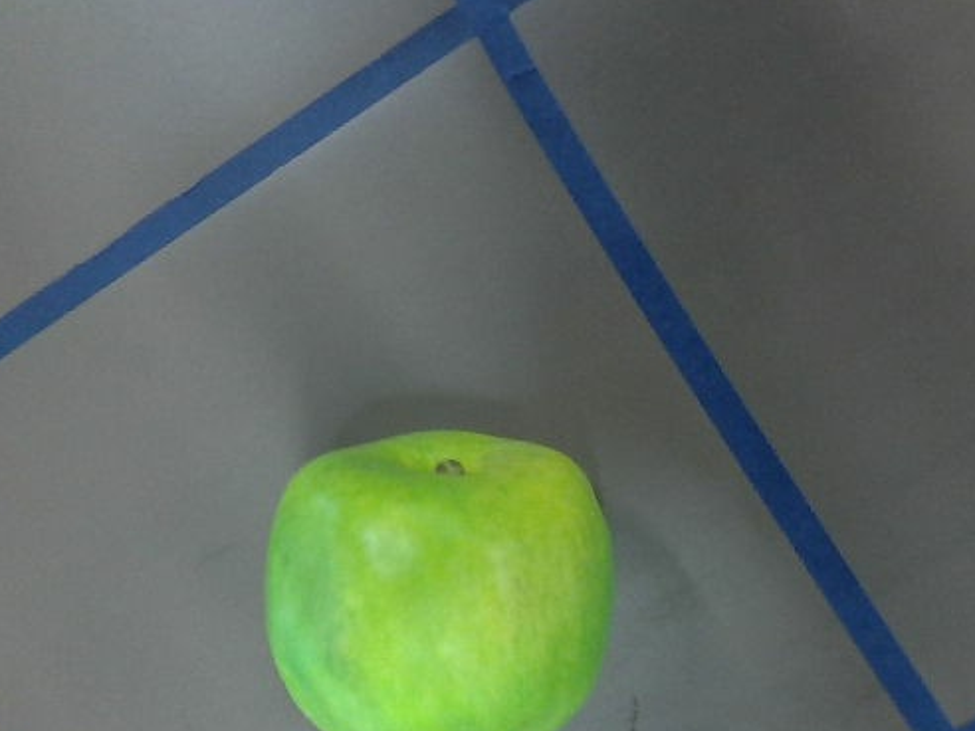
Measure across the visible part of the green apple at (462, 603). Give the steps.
Actual size ≈ 7.6 cm
Edges: (268, 603), (611, 603)
Apparent size = 611 − 268 = 343 px
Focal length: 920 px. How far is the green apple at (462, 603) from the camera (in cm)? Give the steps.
Depth = focal length × actual size / apparent size = 920 × 7.6 / 343 = 20.4 cm
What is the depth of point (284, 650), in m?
0.200
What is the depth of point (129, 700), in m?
0.263
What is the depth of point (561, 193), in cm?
24.4
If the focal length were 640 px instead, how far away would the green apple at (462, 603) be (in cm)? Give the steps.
Depth = focal length × actual size / apparent size = 640 × 7.6 / 343 = 14.2 cm
